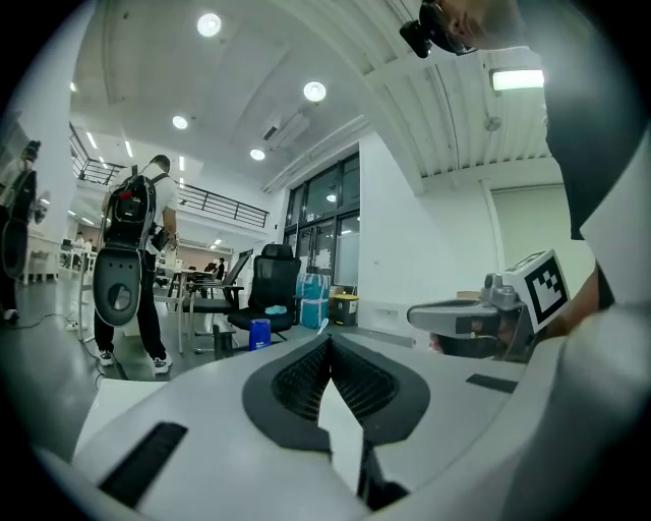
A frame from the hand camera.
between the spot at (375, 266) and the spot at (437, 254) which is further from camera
It's the spot at (375, 266).
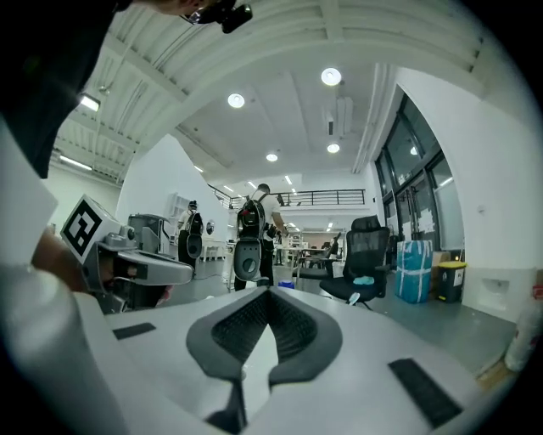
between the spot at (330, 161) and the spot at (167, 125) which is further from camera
It's the spot at (330, 161).
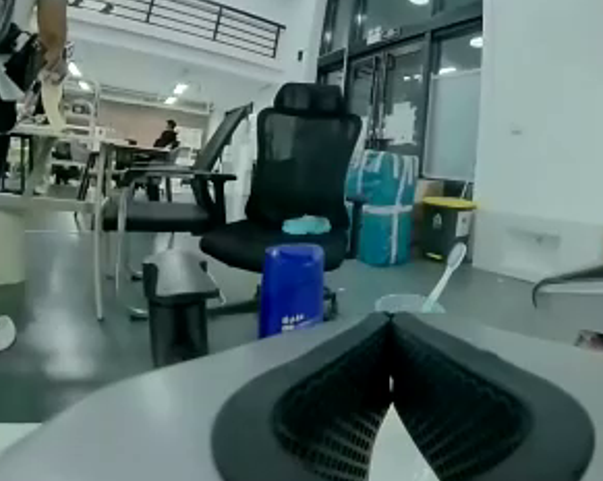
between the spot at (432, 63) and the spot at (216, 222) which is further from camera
It's the spot at (432, 63).
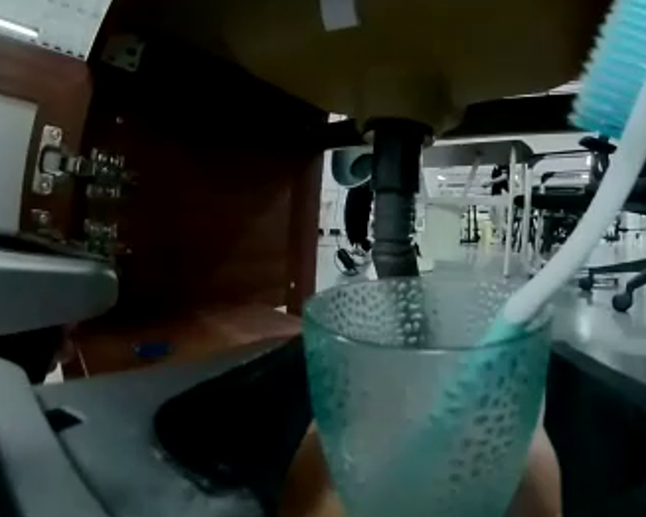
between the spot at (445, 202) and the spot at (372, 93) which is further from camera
It's the spot at (445, 202).
